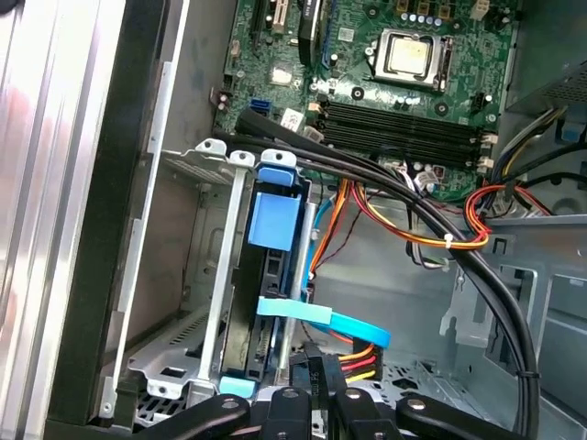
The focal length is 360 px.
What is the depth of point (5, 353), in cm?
34.3
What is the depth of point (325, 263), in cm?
33.7
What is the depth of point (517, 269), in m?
0.251
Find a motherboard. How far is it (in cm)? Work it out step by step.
Location: (392, 82)
Endpoints: (227, 57), (500, 104)
Size in pixels = √((500 - 227)² + (104 - 57)²) = 277 px
Real size ≈ 24.7 cm
Distance = focal length · real size / size in pixels = 360 · 24.7 / 277 = 32.1 cm
